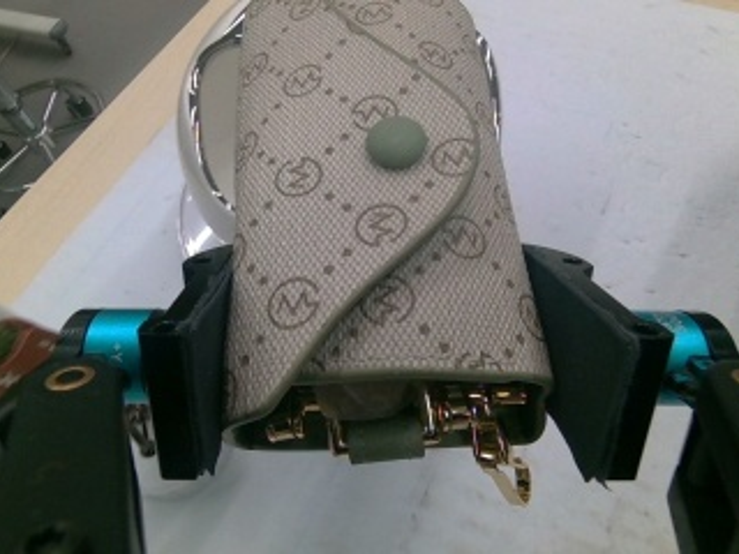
beige monogram key pouch (x, y) ... x=372, y=218
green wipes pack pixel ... green wipes pack not visible
point x=396, y=508 vs point x=721, y=292 nearer ... point x=396, y=508
